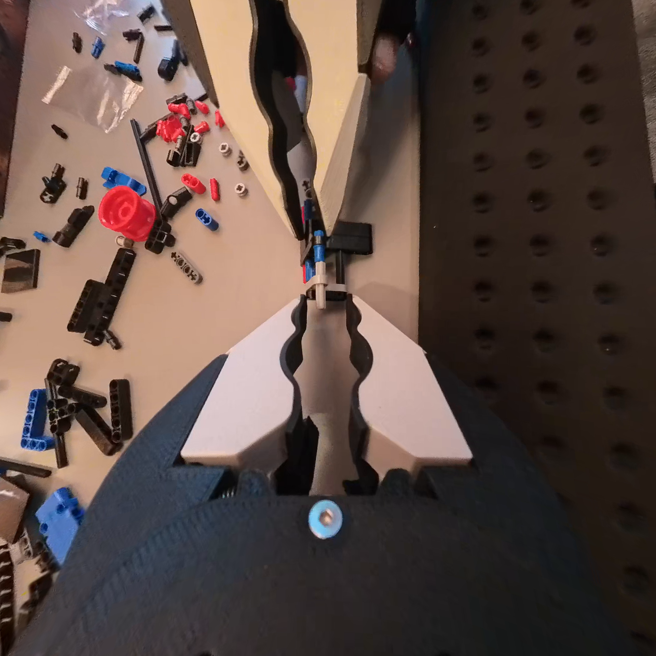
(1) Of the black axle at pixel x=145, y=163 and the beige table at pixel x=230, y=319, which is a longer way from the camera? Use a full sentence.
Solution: Looking at the black axle at pixel x=145, y=163 and the beige table at pixel x=230, y=319, the one further back is the black axle.
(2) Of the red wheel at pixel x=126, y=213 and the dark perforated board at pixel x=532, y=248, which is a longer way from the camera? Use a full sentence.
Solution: Looking at the red wheel at pixel x=126, y=213 and the dark perforated board at pixel x=532, y=248, the one further back is the red wheel.
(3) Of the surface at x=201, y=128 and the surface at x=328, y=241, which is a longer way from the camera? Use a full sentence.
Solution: Looking at the surface at x=201, y=128 and the surface at x=328, y=241, the one further back is the surface at x=201, y=128.
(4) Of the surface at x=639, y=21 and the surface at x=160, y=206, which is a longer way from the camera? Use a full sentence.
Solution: Looking at the surface at x=639, y=21 and the surface at x=160, y=206, the one further back is the surface at x=639, y=21.
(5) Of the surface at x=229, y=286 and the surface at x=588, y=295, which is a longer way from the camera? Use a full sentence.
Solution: Looking at the surface at x=229, y=286 and the surface at x=588, y=295, the one further back is the surface at x=229, y=286.
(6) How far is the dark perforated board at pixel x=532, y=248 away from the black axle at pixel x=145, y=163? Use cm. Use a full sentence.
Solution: Between the dark perforated board at pixel x=532, y=248 and the black axle at pixel x=145, y=163, the distance is 25 cm.
